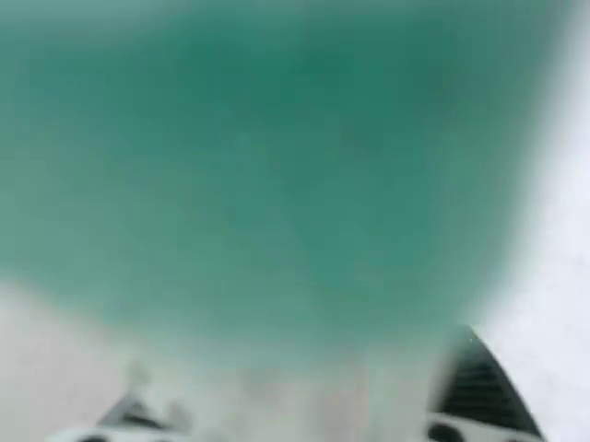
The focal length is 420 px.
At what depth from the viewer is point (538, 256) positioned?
0.770ft

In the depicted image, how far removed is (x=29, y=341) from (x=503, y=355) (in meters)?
0.265

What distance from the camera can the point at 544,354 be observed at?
0.208 m

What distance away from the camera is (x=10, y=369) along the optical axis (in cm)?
23.9

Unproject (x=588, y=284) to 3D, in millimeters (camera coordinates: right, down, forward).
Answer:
(156, 32, 221)

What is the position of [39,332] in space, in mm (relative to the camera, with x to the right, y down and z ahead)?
(-153, 66, 250)

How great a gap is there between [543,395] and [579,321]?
45 mm

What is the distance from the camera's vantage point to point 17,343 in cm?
24.8

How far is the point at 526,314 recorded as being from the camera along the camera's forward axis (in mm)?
219

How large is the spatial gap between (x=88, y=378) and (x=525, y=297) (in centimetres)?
24.1

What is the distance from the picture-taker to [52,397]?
8.92 inches

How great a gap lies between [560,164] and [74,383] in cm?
31.7

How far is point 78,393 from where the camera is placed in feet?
0.740

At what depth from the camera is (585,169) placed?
25.7 cm

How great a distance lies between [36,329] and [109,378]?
0.207 feet

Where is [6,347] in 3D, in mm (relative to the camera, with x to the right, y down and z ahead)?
(-171, 74, 247)

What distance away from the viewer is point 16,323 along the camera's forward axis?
25.5 cm
